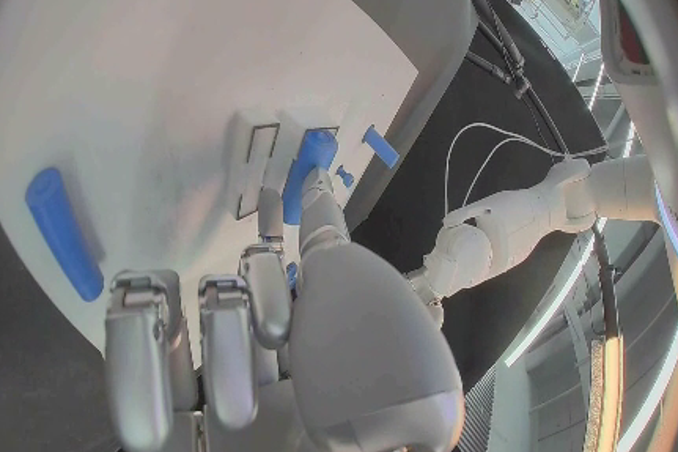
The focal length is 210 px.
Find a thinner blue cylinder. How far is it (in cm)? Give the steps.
Pixel: (375, 140)
Edge pixels: (367, 132), (396, 163)
Size in the image = sqrt((396 - 367)^2 + (163 - 132)^2) = 42 px
Actual size ≈ 4.1 cm
Distance = focal length * actual size / size in the image = 210 * 4.1 / 42 = 20.5 cm
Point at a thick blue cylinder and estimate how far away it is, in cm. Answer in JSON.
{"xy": [320, 148], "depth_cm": 12.0}
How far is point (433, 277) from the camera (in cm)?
31.9
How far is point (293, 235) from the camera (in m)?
0.258
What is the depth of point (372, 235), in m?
0.793
